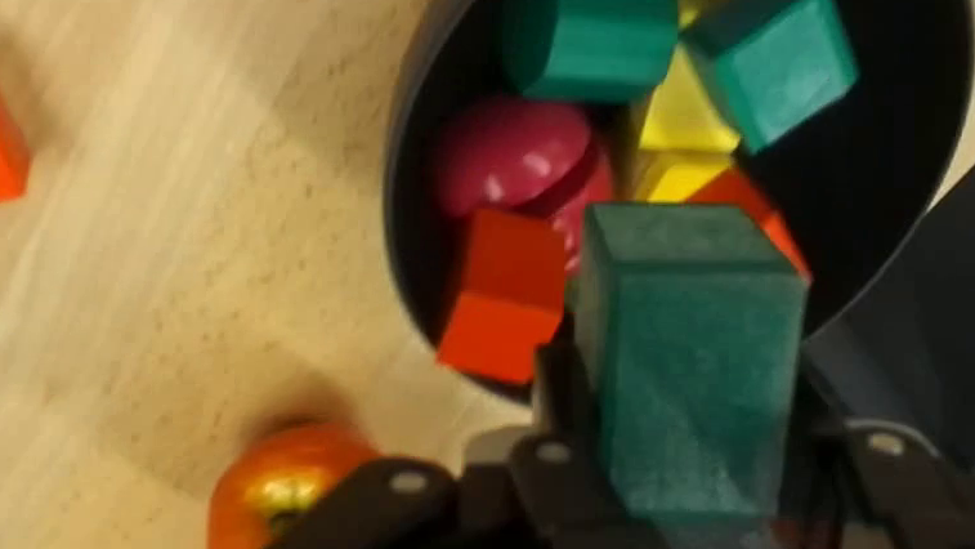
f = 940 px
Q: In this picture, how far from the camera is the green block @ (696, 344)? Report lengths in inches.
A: approx. 5.5 inches
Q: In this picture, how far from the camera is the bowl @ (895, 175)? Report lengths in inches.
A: approx. 11.5 inches
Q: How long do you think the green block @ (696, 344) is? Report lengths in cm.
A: approx. 5.4 centimeters
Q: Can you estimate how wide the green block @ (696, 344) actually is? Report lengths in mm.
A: approx. 32 millimeters
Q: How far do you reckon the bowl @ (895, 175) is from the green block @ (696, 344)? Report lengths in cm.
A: approx. 18.4 centimeters
